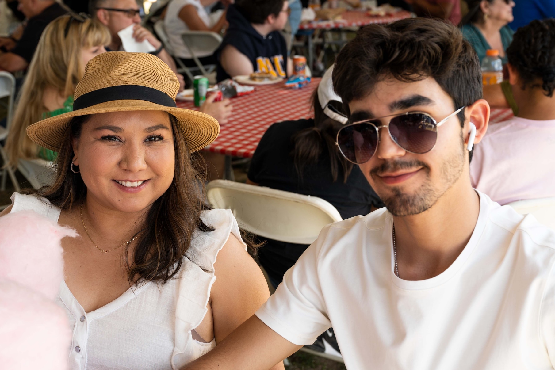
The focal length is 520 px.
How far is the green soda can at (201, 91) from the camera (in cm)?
401.6
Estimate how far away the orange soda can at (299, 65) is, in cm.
485.9
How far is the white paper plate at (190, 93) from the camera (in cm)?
429.7
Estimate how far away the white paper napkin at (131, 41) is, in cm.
507.8
